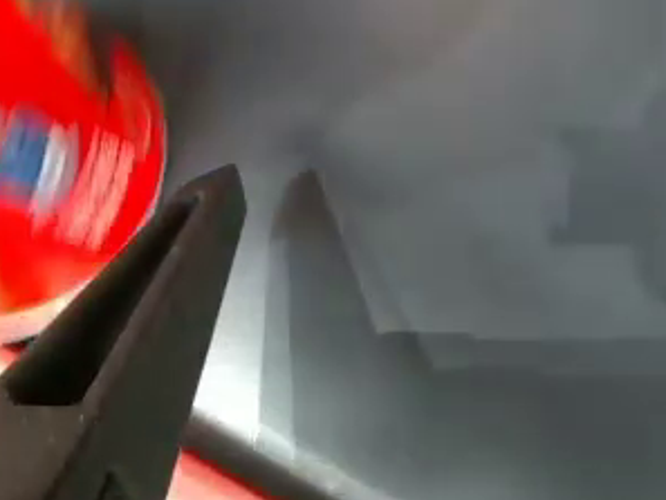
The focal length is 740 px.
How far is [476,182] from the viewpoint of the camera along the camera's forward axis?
0.15 meters

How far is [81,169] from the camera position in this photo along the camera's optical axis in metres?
0.13

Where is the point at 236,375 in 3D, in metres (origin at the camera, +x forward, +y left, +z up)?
(0.153, 0.018, -0.025)

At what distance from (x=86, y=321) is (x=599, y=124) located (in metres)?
0.11

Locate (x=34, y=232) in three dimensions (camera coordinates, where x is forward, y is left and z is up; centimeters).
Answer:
(13.0, 4.7, 0.3)

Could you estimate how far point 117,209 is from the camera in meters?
0.15

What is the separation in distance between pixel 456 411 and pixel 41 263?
0.08m

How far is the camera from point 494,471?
14.1 cm

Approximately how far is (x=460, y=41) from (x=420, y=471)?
9.0 cm

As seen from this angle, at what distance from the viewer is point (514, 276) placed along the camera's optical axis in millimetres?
146

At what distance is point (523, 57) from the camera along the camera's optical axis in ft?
0.51

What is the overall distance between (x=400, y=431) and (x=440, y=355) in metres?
0.02

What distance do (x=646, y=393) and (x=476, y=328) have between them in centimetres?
3.6

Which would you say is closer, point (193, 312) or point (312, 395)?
point (193, 312)

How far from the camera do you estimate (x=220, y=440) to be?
15.3cm

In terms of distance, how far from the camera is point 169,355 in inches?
4.03

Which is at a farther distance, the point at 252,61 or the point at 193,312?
the point at 252,61

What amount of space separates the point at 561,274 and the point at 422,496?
5.1 centimetres

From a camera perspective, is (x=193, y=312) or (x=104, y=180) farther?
(x=104, y=180)

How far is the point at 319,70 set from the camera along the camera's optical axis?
0.528 ft

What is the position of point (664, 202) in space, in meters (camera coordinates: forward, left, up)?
(0.144, -0.069, 0.010)
